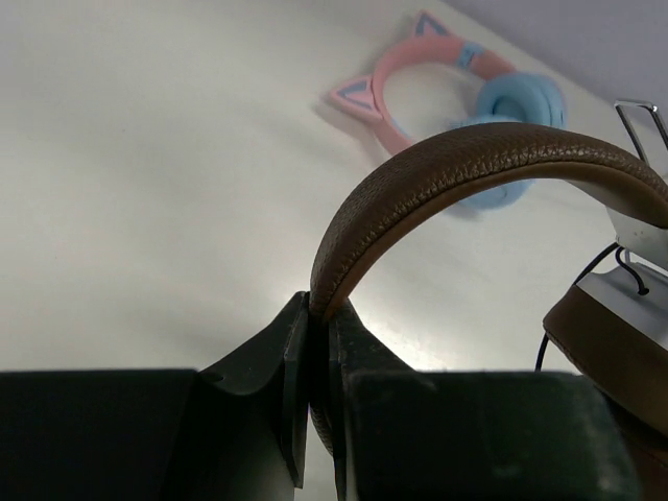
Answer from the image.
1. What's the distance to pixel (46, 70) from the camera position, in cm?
Depth: 30.2 centimetres.
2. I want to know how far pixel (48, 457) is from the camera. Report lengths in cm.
It's 3.0 centimetres away.
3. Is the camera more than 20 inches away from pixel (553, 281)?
Nope
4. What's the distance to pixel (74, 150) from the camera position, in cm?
Roughly 29.0 centimetres.
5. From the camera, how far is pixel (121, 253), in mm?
The camera is 280 millimetres from pixel (121, 253).
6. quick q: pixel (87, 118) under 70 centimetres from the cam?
Yep
